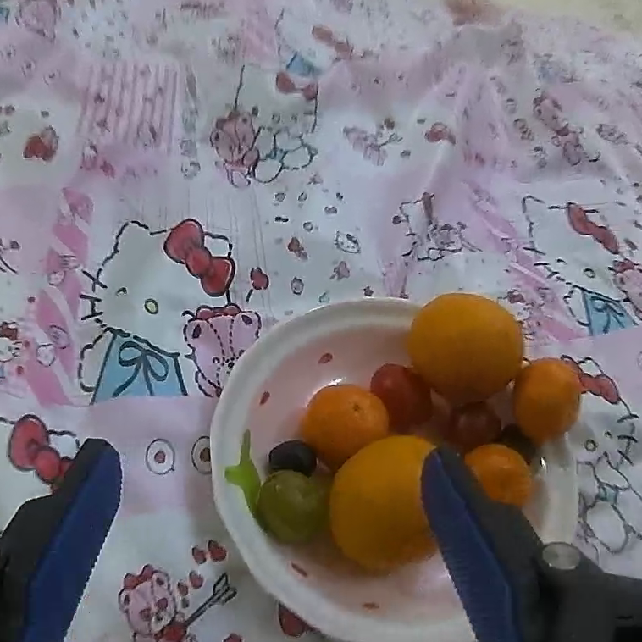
Would the green fruit seen at (291, 505) turn out narrow enough for fingers spreading to 1.9 cm? no
From where the camera sits, is the pink Hello Kitty cloth seen at (174, 146) closer or farther than the green fruit seen at (291, 505)? farther
When the pink Hello Kitty cloth seen at (174, 146) is the comparison point, does the white plate seen at (409, 611) sit closer to the camera or farther from it? closer
Should the white plate seen at (409, 611) go down or up in the frame in order to reach the green fruit seen at (291, 505)? up
Is the white plate seen at (409, 611) found to the left or right of the green fruit seen at (291, 505) in this wrist-cam image? right
